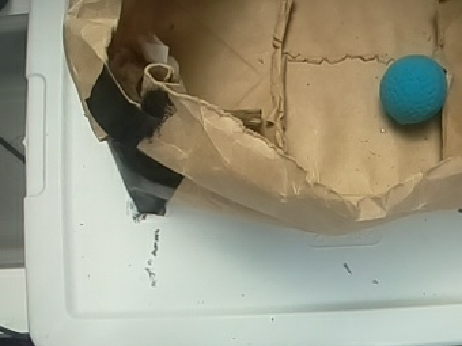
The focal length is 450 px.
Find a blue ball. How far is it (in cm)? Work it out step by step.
Pixel: (413, 87)
Edge pixels: (413, 56), (413, 124)
Size in the image = 124 - 56 = 68 px
Physical size ≈ 4.0 cm
Depth = focal length * physical size / size in the image = 450 * 4.0 / 68 = 26.5 cm
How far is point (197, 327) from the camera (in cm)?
28.5
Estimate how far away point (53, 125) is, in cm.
29.5
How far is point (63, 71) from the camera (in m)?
0.298
